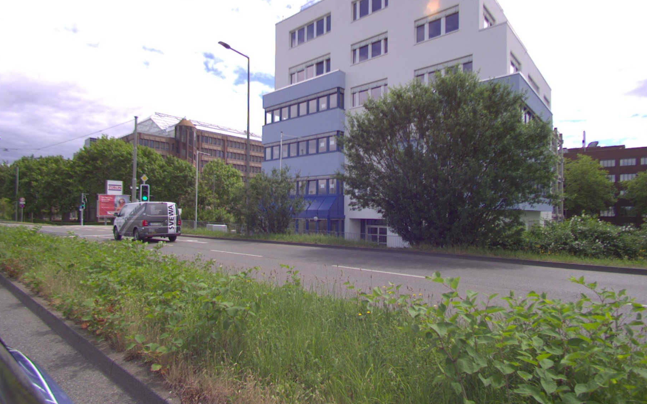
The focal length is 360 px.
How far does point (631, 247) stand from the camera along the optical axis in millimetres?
13899

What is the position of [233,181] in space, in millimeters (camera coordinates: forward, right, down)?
(63336, -15966, -3584)

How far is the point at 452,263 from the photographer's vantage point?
1015 cm

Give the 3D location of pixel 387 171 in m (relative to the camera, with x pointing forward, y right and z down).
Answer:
(15.20, 2.72, -1.27)

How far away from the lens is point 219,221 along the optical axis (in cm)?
4088

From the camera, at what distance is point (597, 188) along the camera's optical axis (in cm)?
7571

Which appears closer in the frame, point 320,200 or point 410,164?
point 410,164

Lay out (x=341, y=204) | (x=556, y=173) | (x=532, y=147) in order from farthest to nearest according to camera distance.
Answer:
1. (x=341, y=204)
2. (x=556, y=173)
3. (x=532, y=147)

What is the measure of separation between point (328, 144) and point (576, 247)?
21.0 metres

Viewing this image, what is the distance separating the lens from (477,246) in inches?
476

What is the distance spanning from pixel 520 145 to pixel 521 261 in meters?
3.44

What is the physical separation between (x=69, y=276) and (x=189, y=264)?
418 cm

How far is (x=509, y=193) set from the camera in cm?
1161

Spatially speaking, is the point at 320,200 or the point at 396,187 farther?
the point at 320,200

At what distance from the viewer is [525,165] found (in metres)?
10.4

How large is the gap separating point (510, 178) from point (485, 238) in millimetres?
2637

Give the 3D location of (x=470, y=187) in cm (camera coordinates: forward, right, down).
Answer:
(1105, 458, -45)

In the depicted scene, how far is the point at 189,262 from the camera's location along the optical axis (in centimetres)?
1060

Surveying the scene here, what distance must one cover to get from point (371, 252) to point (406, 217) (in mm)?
1726

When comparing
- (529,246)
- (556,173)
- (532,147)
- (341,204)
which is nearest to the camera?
(532,147)

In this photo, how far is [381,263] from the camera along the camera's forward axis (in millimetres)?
10261

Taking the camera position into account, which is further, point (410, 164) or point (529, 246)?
point (529, 246)

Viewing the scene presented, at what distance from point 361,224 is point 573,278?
23.9 m
